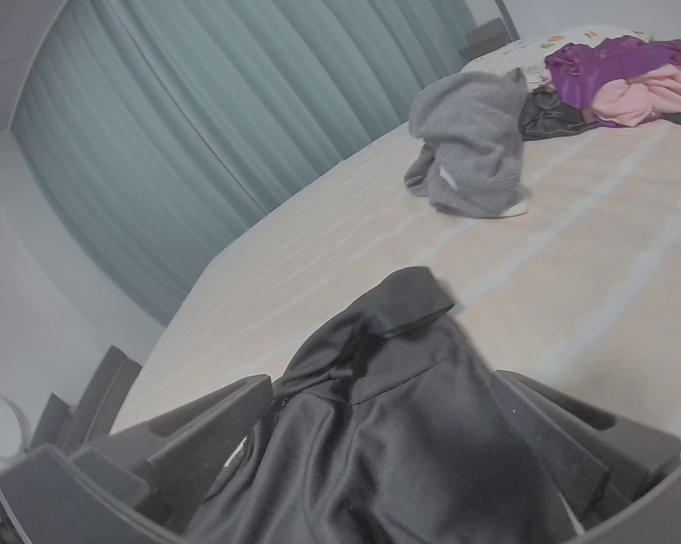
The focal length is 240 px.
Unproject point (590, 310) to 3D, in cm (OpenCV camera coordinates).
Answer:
(14.4, 2.5, 9.5)

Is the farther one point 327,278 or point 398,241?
point 327,278

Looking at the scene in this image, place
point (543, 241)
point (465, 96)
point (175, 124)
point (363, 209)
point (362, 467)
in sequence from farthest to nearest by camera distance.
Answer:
point (175, 124) → point (363, 209) → point (465, 96) → point (543, 241) → point (362, 467)

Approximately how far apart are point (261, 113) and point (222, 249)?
0.943 meters

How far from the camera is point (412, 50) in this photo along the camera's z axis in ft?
3.184

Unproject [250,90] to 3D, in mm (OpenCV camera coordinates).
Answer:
(-520, -969, 1081)

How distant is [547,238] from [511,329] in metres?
0.085

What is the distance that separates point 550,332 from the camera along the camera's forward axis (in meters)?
0.107

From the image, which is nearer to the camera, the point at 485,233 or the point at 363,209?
the point at 485,233

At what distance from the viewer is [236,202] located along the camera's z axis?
57.00 inches

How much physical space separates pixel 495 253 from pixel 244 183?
4.926ft

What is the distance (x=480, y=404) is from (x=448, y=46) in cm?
170.1

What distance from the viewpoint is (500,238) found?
0.583 ft

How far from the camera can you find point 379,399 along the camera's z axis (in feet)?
0.474

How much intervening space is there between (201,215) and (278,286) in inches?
55.95

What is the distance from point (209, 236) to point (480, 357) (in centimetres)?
178.4

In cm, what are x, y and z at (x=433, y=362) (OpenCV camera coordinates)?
(5.8, 5.8, 14.0)

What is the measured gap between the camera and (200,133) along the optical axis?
3.926ft

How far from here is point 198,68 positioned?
982 mm

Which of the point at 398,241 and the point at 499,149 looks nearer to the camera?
the point at 499,149

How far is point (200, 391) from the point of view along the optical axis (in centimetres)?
32.6

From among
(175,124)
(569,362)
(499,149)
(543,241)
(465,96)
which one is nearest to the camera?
(569,362)

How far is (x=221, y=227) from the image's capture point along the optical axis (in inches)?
60.65
